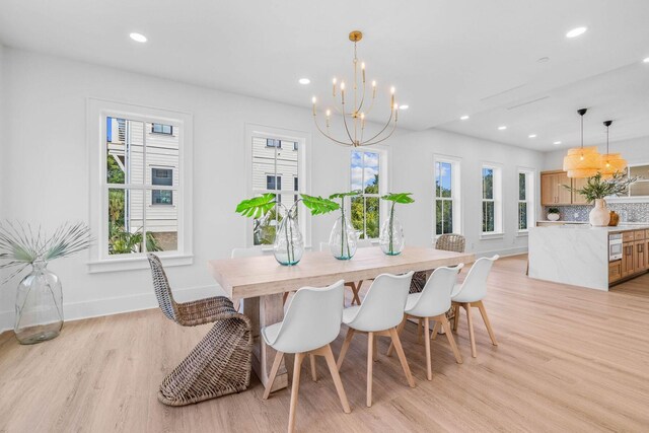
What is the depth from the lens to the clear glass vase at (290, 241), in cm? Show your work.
Opposite edges: (290, 209), (289, 265)
True size across the view ≈ 41.9 cm
Apparent size = sqrt((290 - 289)^2 + (265 - 209)^2) = 56 px
Focal length ≈ 300 px
Depth = focal length * true size / apparent size = 300 * 41.9 / 56 = 224.5 cm
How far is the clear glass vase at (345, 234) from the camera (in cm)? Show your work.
Opposite edges: (346, 215), (337, 259)
True size across the view ≈ 37.1 cm
Apparent size = sqrt((346 - 337)^2 + (259 - 215)^2) = 45 px
Depth = focal length * true size / apparent size = 300 * 37.1 / 45 = 247.3 cm
